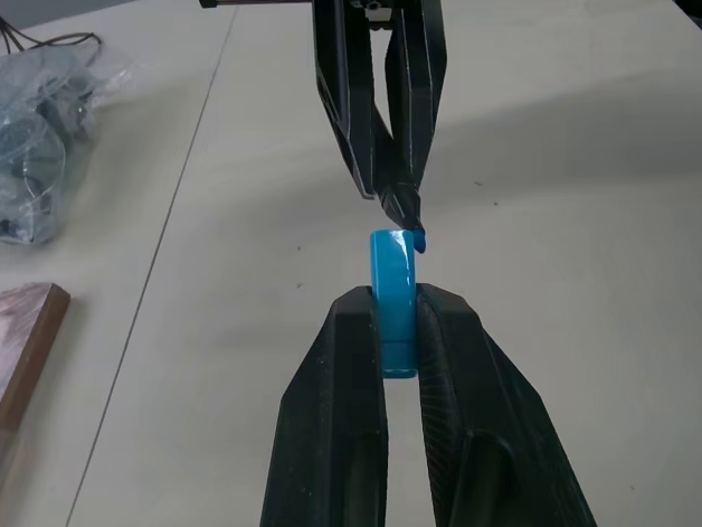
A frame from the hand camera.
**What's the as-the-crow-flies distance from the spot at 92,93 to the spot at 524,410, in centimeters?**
41.9 centimeters

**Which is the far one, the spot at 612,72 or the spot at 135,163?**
The spot at 135,163

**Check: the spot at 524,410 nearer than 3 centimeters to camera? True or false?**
False

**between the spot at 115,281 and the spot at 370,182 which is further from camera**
The spot at 115,281

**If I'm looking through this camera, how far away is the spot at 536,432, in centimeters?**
6.2 centimeters

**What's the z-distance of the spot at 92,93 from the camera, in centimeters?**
36.5 centimeters

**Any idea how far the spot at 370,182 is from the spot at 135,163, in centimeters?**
29.4 centimeters

